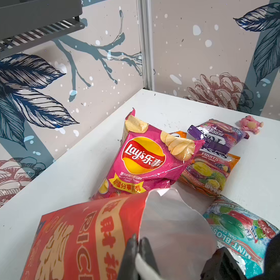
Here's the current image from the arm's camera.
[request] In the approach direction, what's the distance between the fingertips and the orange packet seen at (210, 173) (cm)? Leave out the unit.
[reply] 29.6
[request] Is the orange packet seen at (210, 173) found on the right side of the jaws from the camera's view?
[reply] yep
